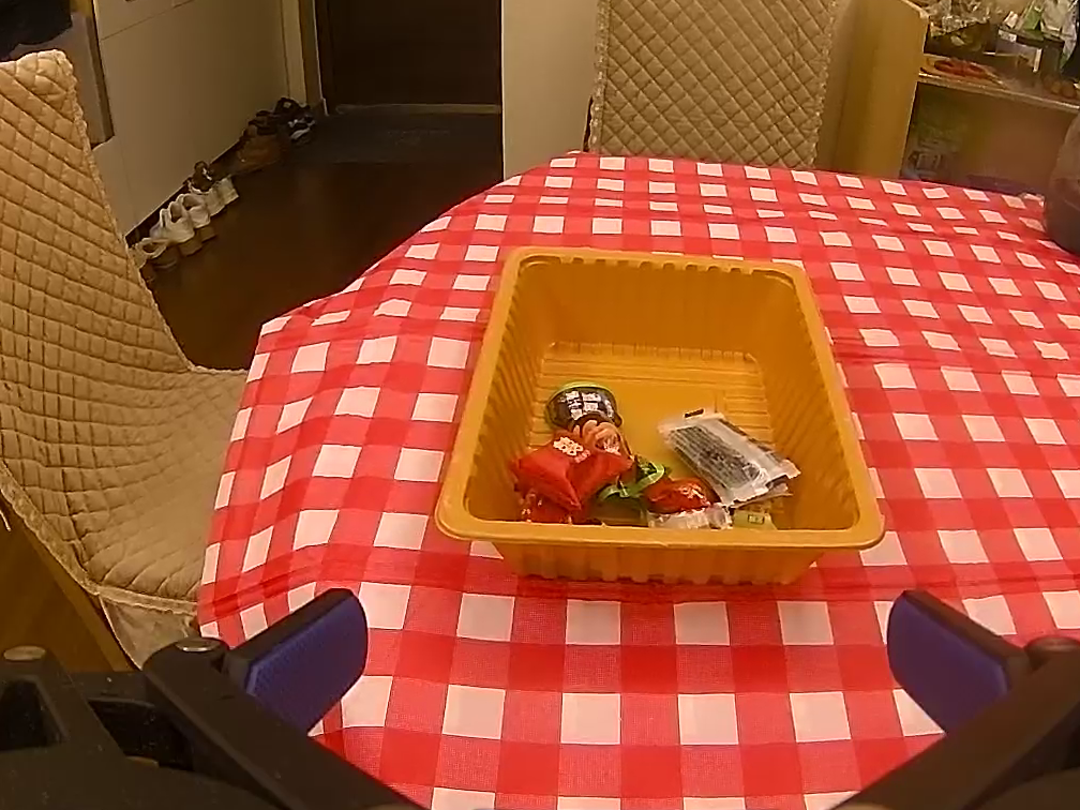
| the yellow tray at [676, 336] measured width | 21.5 centimetres |
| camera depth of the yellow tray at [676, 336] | 58.9 centimetres |
